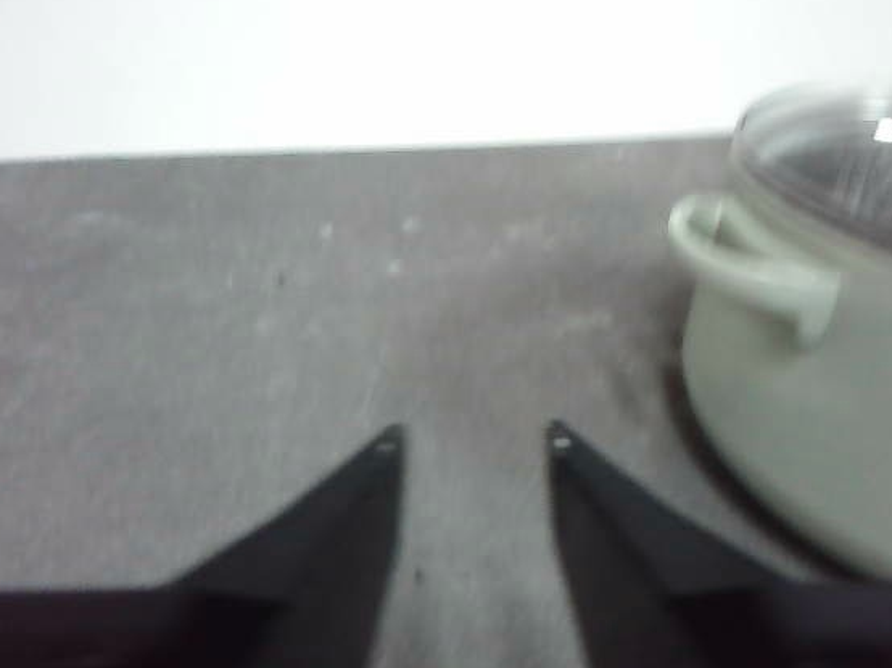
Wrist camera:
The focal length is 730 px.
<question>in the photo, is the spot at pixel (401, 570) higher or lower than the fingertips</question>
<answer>In the photo, the spot at pixel (401, 570) appears lower than the fingertips.</answer>
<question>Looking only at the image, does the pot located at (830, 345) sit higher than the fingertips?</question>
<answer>Yes.</answer>
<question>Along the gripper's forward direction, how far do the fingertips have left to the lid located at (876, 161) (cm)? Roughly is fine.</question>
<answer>Looking down the gripper's axis, the fingertips are behind the lid located at (876, 161) by 26 cm.</answer>
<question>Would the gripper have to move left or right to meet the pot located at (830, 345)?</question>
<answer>Relative to the gripper, the pot located at (830, 345) is on the right.</answer>
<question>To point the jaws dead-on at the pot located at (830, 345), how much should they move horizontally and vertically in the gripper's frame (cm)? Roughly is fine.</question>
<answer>Aligning the claw with the pot located at (830, 345) in the gripper's frame takes 12 cm right and 3 cm down.</answer>
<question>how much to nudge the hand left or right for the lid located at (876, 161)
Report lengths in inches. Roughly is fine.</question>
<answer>Relative to the jaws, the side-to-side position of the lid located at (876, 161) is 8 in right.</answer>
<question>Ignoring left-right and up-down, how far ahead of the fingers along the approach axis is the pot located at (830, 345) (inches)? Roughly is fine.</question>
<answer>For the fingertips to be even with the pot located at (830, 345), the arm must advance 4 in.</answer>
